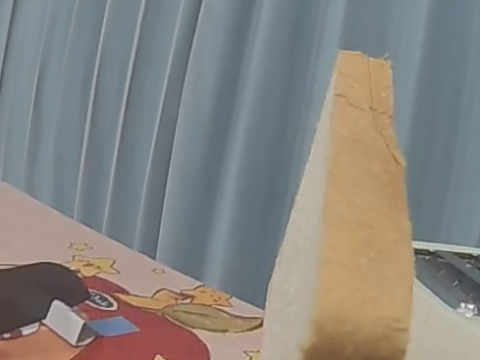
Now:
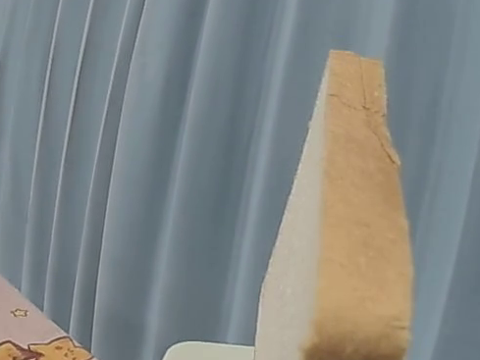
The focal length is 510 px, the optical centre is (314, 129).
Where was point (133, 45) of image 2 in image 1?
[186, 54]
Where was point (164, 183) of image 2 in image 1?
[219, 175]
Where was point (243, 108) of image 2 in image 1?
[293, 108]
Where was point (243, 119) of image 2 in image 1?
[293, 117]
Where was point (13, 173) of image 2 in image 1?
[57, 173]
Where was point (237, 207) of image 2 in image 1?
[288, 193]
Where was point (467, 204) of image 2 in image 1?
out of view
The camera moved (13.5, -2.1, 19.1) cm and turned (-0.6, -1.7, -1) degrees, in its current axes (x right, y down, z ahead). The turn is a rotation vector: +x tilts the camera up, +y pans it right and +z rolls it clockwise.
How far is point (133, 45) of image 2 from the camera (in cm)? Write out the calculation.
Match in image 1: (186, 54)
Lens distortion: too large to triangulate
Depth ≈ 118.8 cm
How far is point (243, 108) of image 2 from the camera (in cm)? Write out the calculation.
Match in image 1: (293, 108)
Lens distortion: small
Without the rotation = (293, 108) rotated by (0.6, 1.7, 1) degrees = (309, 102)
Parallax in x = 309 - 243 = 66 px
Pixels from centre = 309 - 314 = -5 px
Depth = (focal length · move right - pixels from centre · move ahead) / parallax = (510 · 13.5 - (-5) · 19.1) / 66 = (6885 - (-95.5)) / 66 = 6980.5 / 66 = 105.8 cm
